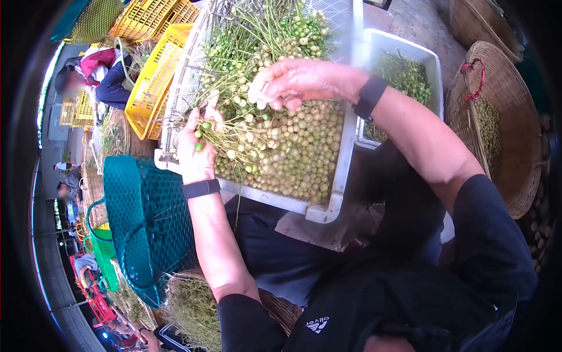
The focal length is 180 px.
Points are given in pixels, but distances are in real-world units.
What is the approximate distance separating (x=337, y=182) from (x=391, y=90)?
0.201 meters

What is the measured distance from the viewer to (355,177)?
0.649m

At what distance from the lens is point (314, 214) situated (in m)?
0.335

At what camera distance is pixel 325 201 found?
36.6 cm

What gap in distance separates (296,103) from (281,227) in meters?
0.604

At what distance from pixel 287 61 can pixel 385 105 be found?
0.460 feet

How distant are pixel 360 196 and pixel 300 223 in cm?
26.4

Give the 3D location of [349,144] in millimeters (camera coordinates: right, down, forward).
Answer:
(118, -54, 319)

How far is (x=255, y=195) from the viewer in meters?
0.395

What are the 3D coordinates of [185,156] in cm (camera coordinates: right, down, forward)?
(-16.3, -2.7, 26.2)

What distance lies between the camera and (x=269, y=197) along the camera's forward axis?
1.269 ft

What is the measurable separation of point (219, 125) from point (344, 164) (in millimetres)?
235

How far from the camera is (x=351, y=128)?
0.314 metres

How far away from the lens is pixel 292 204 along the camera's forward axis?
14.61 inches

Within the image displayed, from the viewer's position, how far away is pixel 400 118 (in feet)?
0.585

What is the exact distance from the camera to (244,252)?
318 millimetres

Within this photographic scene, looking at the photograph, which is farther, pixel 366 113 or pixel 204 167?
pixel 204 167

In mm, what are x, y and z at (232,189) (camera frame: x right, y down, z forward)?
(-127, 38, 415)

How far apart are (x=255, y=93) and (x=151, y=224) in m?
0.508
